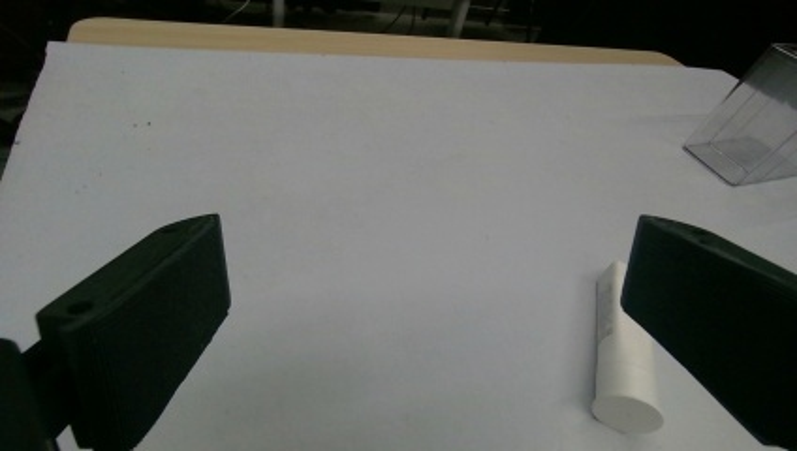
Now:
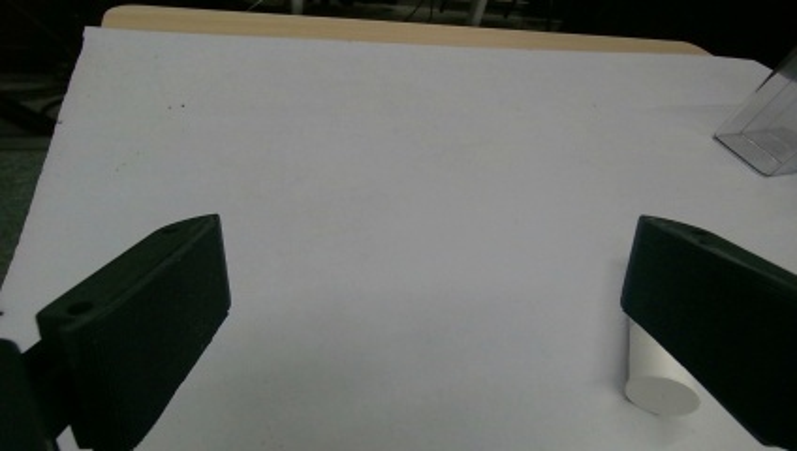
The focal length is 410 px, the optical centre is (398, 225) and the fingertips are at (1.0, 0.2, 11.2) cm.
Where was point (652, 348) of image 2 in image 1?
[618, 366]
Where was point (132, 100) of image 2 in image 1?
[96, 119]
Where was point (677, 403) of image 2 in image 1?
[642, 421]
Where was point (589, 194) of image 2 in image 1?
[564, 205]
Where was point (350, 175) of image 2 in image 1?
[324, 190]
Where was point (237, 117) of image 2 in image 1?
[207, 134]
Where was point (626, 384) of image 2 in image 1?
[593, 403]
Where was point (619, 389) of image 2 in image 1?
[586, 408]
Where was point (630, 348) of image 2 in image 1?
[597, 366]
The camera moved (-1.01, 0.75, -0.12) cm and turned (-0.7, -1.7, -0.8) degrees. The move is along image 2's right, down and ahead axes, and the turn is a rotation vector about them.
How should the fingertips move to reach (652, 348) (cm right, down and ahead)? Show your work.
Match in image 1: (618, 366)
Lens distortion: small
Without the rotation = (618, 366) rotated by (0.7, 1.7, 0.8) degrees = (631, 366)
Parallax in x = 631 − 652 = -21 px
Pixels from centre = 631 − 398 = 233 px
Depth = (focal length × move right − pixels from centre × move ahead) / parallax = (410 × (-1.01) − 233 × (-0.12)) / (-21) = (-414.1 − (-27.96)) / (-21) = -386.14 / (-21) = 18.4 cm
Right of the camera = (x − centre x) × depth / focal length = (652 − 398) × 18.4 / 410 = 11.4 cm
Down from the camera = (y − centre y) × depth / focal length = (348 − 225) × 18.4 / 410 = 5.5 cm
From the fingertips = (right, down, depth) − fingertips = (11.4, 5.5, 18.4) − (1.0, 0.2, 11.2) = (10.4, 5.3, 7.2) cm
Between the fingers? no
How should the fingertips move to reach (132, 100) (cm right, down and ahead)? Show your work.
Match in image 1: (96, 119)
Lens distortion: small
Without the rotation = (96, 119) rotated by (0.7, 1.7, 0.8) degrees = (115, 112)
Parallax in x = 115 − 132 = -17 px
Pixels from centre = 115 − 398 = -283 px
Depth = (focal length × move right − pixels from centre × move ahead) / parallax = (410 × (-1.01) − (-283) × (-0.12)) / (-17) = (-414.1 − 33.96) / (-17) = -448.06 / (-17) = 26.4 cm
Right of the camera ≈ -17.4 cm
Down from the camera ≈ -8.2 cm
From the fingertips = (right, down, depth) − fingertips = (-17.4, -8.2, 26.4) − (1.0, 0.2, 11.2) = (-18.4, -8.4, 15.2) cm
Between the fingers? no
